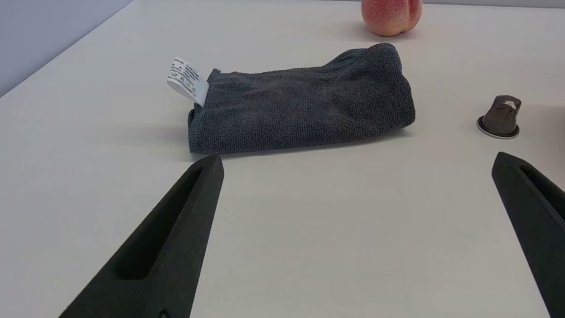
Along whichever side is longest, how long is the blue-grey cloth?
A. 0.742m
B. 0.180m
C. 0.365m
B
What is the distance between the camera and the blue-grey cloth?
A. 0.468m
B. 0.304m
B
